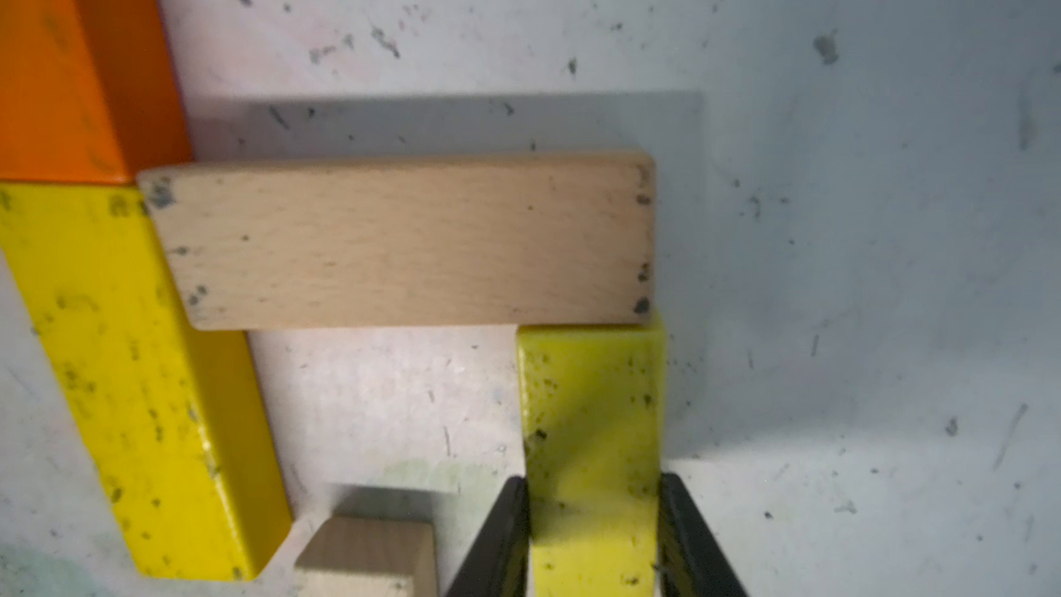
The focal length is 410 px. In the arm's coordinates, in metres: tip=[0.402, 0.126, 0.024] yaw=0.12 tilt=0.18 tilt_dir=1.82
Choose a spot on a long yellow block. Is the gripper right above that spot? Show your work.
Long yellow block: pixel (591, 371)
Going straight down, the gripper lands at: (585, 492)
Error right in the picture ≈ 0.001 m
Error up in the picture ≈ 0.033 m
Picture right, in the arm's axes = (cos(yaw), sin(yaw)) = (cos(0.12), sin(0.12)) = (0.993, 0.120)
Picture up, in the arm's axes = (-sin(yaw), cos(yaw)) = (-0.120, 0.993)
Move = error right * picture right + error up * picture up = 0.001 * (0.993, 0.120) + 0.033 * (-0.120, 0.993) = (-0.003, 0.033) m
Target = tip + move = (0.402, 0.126) + (-0.003, 0.033) = (0.399, 0.159) m
Length of the move = sqrt((-0.003)^2 + 0.033^2) = 0.033 m
Lined up (within 0.02 m)? 0.033 >= 0.02, so no
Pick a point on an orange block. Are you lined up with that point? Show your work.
Orange block: pixel (102, 90)
Going straight down, the gripper lands at: (585, 492)
Error right in the picture ≈ -0.080 m
Error up in the picture ≈ 0.080 m
Picture right, in the arm's axes = (cos(yaw), sin(yaw)) = (cos(0.12), sin(0.12)) = (0.993, 0.120)
Picture up, in the arm's axes = (-sin(yaw), cos(yaw)) = (-0.120, 0.993)
Move = error right * picture right + error up * picture up = -0.080 * (0.993, 0.120) + 0.080 * (-0.120, 0.993) = (-0.089, 0.070) m
Target = tip + move = (0.402, 0.126) + (-0.089, 0.070) = (0.313, 0.196) m
Length of the move = sqrt((-0.089)^2 + 0.070^2) = 0.113 m
Lined up (within 0.02 m)? 0.113 >= 0.02, so no
